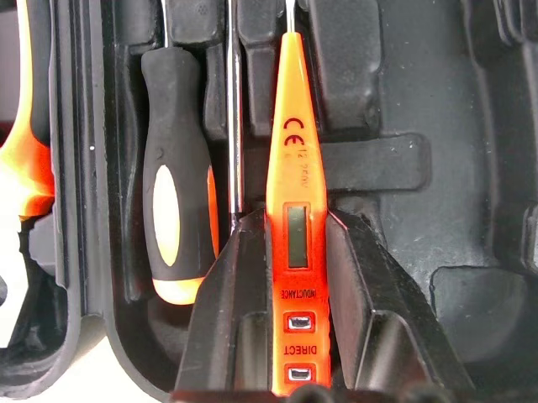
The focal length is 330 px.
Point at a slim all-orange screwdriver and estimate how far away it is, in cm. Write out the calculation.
Position in the image: (290, 210)
Opposite edges: (267, 198), (326, 196)
Size in the image = sqrt((326 - 267)**2 + (198 - 196)**2) = 59 px
Physical size ~ 1.7 cm
Distance from the camera = focal length * physical size / size in the image = 330 * 1.7 / 59 = 9.5 cm
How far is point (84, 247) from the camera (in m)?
0.11
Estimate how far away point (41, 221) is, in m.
0.11
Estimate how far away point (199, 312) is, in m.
0.06
